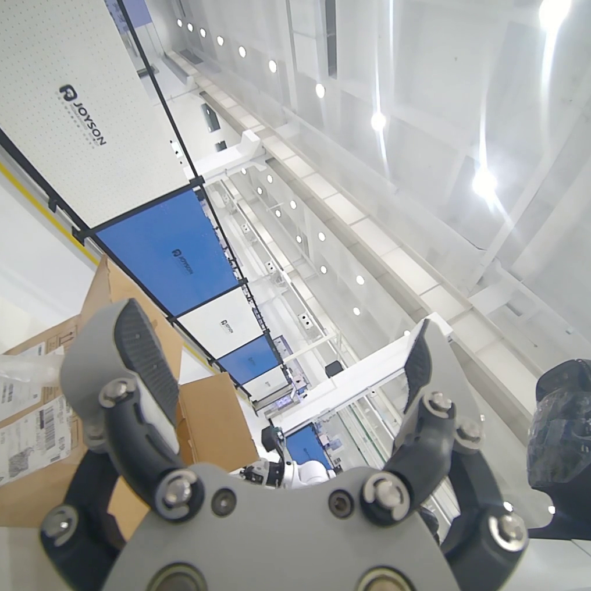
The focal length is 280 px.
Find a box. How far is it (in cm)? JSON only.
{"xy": [14, 491], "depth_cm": 29.1}
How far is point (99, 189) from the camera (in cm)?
214.1
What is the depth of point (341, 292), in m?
7.363
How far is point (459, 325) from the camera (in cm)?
473.0
